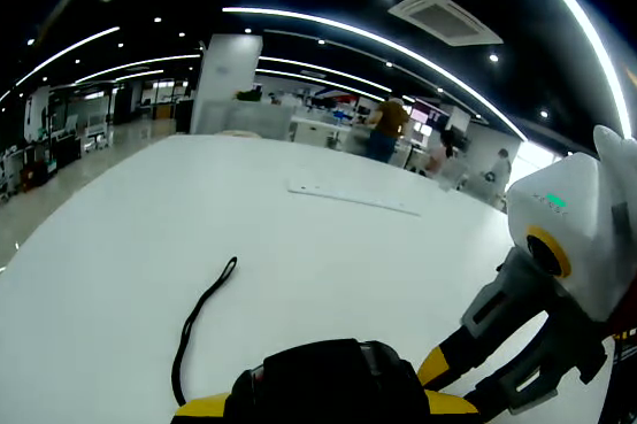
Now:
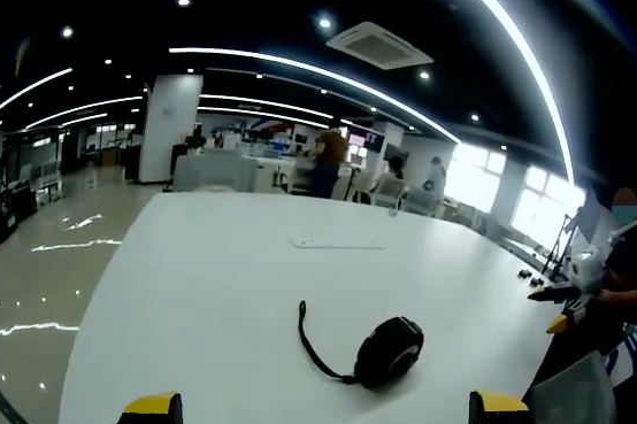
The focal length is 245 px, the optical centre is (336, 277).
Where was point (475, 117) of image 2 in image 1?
[544, 114]
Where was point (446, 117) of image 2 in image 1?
[514, 109]
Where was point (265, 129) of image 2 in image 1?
[328, 98]
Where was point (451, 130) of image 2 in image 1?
[517, 124]
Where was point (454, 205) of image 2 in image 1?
hidden
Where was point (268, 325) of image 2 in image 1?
[163, 285]
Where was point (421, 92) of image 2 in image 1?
[489, 76]
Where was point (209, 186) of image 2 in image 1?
[236, 132]
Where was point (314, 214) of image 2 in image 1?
[344, 166]
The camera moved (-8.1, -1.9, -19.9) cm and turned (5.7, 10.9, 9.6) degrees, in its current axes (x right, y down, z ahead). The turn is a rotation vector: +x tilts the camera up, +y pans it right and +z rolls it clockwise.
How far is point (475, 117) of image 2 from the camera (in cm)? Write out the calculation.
In image 1: (544, 114)
Lens distortion: too large to triangulate
Depth ~ 390.5 cm
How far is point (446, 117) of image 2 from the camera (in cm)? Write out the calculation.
In image 1: (514, 109)
Lens distortion: too large to triangulate
Depth ~ 450.1 cm
